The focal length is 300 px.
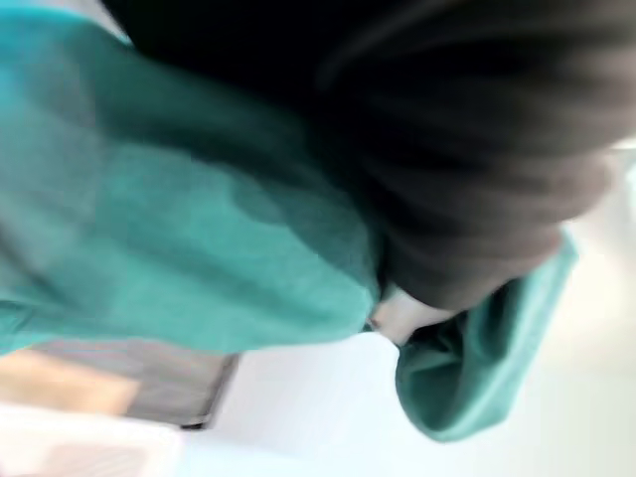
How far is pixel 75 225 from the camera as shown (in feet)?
0.226

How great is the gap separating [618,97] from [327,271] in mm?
70

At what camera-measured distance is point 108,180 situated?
0.069 meters

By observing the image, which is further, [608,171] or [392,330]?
[392,330]

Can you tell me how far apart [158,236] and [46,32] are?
0.047m

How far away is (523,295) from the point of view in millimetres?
88

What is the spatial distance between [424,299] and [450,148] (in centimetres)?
4.2

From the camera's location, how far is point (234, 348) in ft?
0.296

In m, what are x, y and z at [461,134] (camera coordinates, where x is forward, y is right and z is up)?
(0.061, 0.027, 0.023)

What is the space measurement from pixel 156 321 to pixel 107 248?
23 millimetres

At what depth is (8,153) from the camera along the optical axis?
0.207 feet

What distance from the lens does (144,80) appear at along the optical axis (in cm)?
6.8

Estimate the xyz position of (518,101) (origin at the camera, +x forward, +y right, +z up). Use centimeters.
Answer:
(5.5, 3.5, 2.7)

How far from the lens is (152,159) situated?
6.9cm

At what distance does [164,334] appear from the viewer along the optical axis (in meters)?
0.084

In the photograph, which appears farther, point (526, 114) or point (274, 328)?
point (274, 328)

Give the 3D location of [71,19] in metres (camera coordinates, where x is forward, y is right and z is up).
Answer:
(0.064, -0.055, 0.049)

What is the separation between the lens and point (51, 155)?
0.065 metres

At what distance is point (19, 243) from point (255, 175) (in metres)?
0.056

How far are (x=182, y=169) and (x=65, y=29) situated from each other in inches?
1.43
